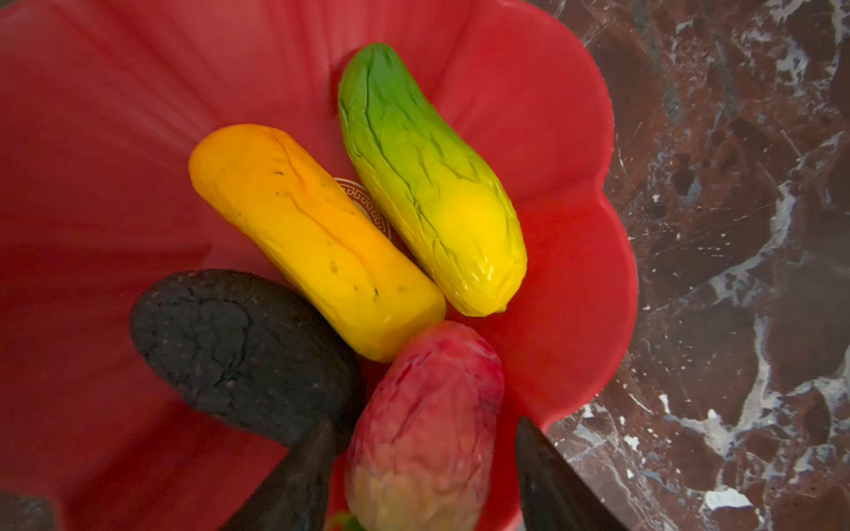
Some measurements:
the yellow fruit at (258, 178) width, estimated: 3.7 centimetres
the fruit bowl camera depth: 12.4 centimetres
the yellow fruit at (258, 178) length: 10.9 centimetres
